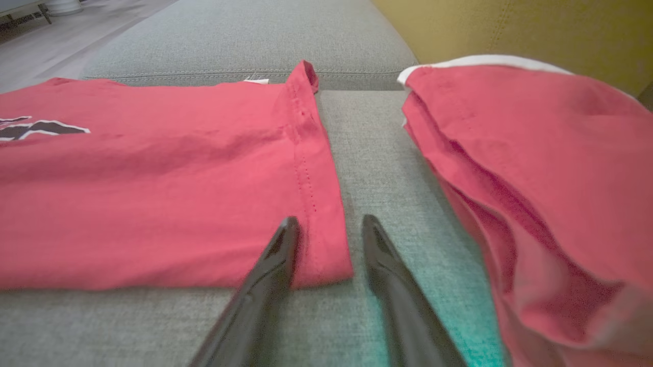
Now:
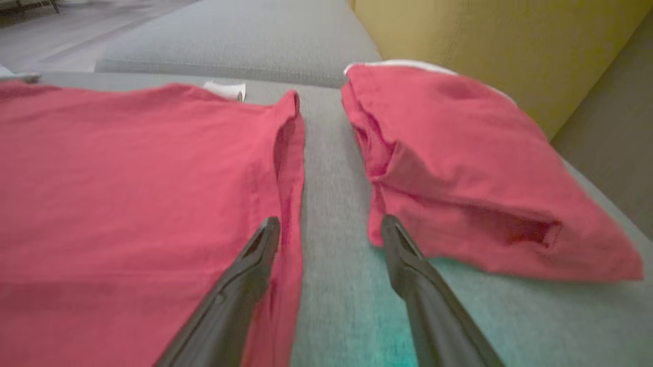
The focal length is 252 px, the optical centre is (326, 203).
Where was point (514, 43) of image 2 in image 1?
[582, 13]
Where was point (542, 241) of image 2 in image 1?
out of view
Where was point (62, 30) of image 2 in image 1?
[55, 41]
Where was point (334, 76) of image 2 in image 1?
[354, 70]
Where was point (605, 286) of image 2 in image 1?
out of view
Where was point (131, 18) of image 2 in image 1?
[124, 21]
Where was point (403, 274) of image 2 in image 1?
on the gripper
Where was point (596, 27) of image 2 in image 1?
out of view
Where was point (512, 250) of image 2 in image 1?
out of view
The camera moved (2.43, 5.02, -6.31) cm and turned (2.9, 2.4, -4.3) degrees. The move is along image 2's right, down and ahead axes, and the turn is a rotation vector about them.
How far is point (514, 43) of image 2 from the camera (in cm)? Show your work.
In image 1: (582, 13)
Lens distortion: too large to triangulate
Estimated depth ≈ 35.0 cm
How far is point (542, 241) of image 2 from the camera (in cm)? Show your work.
In image 1: out of view, so can't triangulate
Estimated depth ≈ 12.0 cm
